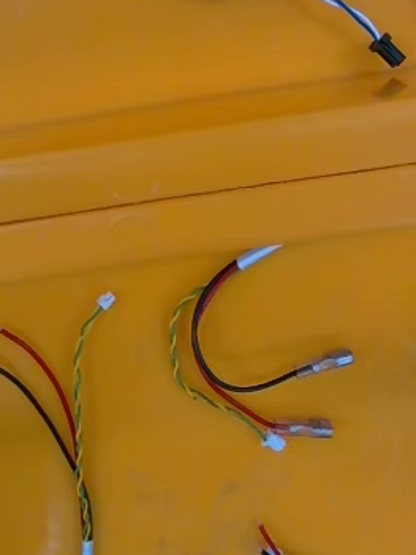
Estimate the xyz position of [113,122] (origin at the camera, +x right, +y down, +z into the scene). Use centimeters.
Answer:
(-2.9, -4.7, 18.8)

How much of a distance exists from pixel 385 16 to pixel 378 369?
0.123 meters

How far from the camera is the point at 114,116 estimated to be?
0.200 meters

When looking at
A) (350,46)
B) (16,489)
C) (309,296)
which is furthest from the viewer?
(16,489)

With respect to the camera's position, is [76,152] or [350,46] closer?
[76,152]

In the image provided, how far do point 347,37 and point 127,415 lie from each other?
0.155 metres

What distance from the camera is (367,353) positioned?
234 millimetres

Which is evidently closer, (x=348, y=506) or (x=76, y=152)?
(x=76, y=152)

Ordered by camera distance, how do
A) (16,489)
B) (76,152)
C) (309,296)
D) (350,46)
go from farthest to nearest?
(16,489), (309,296), (350,46), (76,152)

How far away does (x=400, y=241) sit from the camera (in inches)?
8.74

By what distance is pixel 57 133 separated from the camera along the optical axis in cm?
18.4

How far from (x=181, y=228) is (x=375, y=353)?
113 mm

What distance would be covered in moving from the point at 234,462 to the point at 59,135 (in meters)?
0.143

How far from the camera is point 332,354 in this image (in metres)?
0.234

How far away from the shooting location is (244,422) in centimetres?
24.1

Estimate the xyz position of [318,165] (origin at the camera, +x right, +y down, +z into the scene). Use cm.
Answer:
(2.6, -2.7, 15.0)

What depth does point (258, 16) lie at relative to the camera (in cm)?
19.8

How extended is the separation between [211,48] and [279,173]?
0.237 feet

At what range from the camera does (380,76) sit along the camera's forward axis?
0.203 meters

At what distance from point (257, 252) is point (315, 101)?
67 mm

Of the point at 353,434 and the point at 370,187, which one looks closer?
the point at 370,187

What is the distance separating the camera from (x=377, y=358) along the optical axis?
23.5 cm

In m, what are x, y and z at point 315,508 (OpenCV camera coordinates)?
(0.044, 0.094, 0.254)
